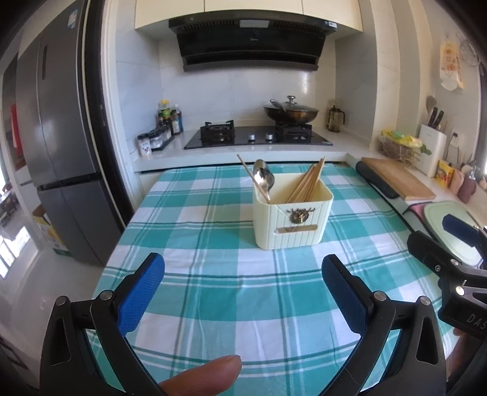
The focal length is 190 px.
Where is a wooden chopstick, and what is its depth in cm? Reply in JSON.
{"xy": [301, 183], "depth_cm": 43.5}
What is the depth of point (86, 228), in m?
0.904
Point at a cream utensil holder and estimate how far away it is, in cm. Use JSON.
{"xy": [281, 224], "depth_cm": 36.5}
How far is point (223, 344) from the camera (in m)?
0.236
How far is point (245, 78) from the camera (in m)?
1.063
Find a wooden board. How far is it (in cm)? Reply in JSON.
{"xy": [391, 171], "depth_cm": 56.3}
